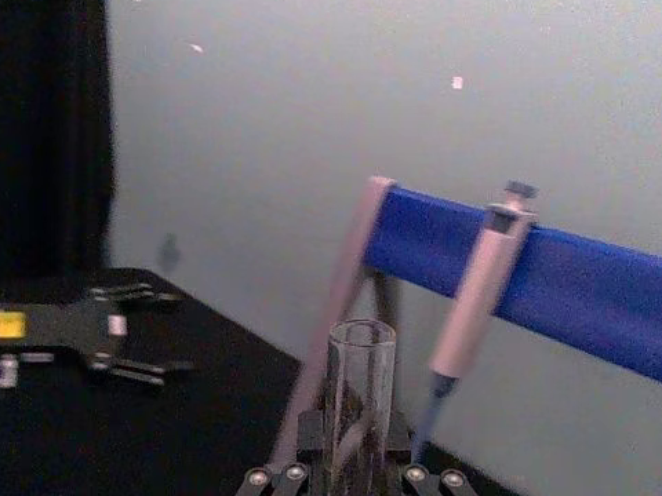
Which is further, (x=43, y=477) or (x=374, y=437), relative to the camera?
(x=43, y=477)

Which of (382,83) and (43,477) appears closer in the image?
(43,477)

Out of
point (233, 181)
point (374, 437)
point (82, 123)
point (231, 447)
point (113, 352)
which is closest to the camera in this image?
point (374, 437)

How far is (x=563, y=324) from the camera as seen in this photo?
34.4 cm

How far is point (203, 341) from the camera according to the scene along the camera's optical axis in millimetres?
722

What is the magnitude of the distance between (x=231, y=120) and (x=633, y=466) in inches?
24.15

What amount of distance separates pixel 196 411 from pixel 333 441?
0.463 metres

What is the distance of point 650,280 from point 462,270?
12.0cm

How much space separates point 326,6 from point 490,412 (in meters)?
0.471

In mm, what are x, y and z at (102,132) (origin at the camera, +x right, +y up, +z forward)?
(-416, 210, 986)

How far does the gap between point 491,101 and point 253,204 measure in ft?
1.193

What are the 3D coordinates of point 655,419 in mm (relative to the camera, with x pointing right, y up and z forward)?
(257, -136, 426)

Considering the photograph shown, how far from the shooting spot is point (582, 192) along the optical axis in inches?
17.63

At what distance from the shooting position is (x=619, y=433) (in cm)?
44.5

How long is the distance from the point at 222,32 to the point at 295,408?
52.9 cm

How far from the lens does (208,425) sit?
54.2 cm

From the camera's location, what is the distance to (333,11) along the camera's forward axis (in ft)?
1.992

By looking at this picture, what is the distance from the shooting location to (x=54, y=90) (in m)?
0.957

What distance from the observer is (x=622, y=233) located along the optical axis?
43.0 centimetres

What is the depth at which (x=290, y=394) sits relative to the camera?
625 millimetres

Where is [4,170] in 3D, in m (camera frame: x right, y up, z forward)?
(-0.571, 0.137, 0.940)

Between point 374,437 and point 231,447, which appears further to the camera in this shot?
point 231,447

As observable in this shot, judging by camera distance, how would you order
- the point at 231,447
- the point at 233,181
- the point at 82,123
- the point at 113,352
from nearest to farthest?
the point at 113,352, the point at 231,447, the point at 233,181, the point at 82,123
